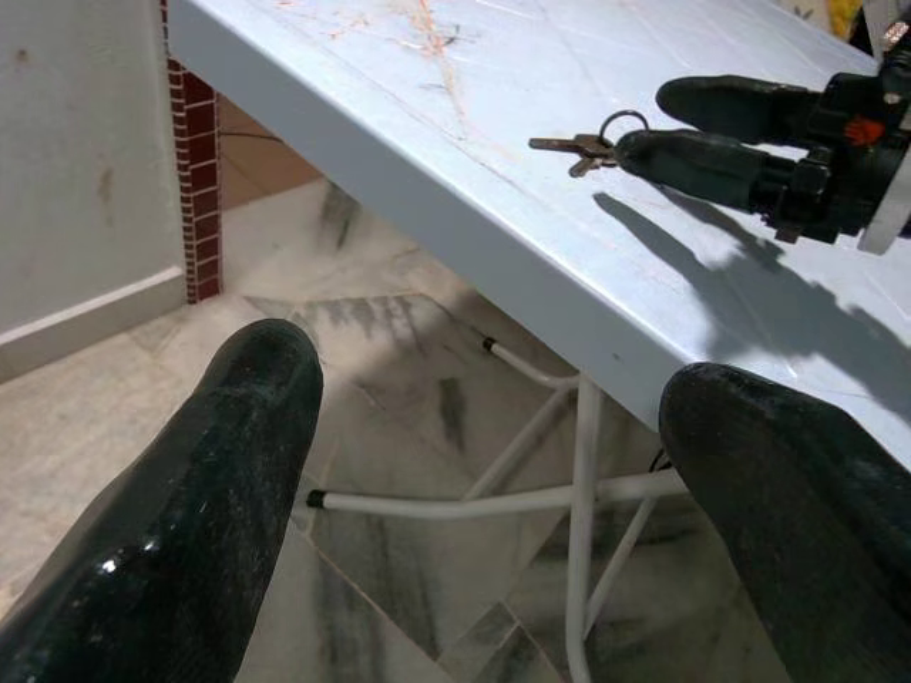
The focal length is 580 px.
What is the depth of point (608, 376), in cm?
25.5
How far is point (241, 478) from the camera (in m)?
0.066
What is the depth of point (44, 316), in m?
0.872
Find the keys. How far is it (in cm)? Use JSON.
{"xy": [578, 147], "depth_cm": 31.3}
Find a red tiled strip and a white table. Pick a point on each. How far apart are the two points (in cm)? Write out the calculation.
Red tiled strip: pixel (198, 170), depth ≈ 88.2 cm
White table: pixel (470, 212), depth ≈ 26.0 cm
Difference in the image plane ≈ 44.4 cm
Depth difference = 88.2 − 26.0 = 62.2 cm
Straight-line distance = √(difference in the image plane² + depth difference²) = √(44.4² + 62.2²) = 76.4 cm
